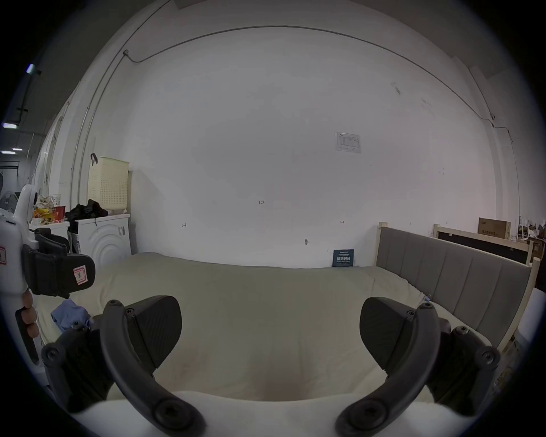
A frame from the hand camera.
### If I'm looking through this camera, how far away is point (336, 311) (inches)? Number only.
22.6

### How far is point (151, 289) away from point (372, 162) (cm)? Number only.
172.5

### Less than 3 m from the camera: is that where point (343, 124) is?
yep

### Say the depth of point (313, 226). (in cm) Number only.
116.4

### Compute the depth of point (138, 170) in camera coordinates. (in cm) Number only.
118.1

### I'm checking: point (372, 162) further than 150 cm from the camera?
nope

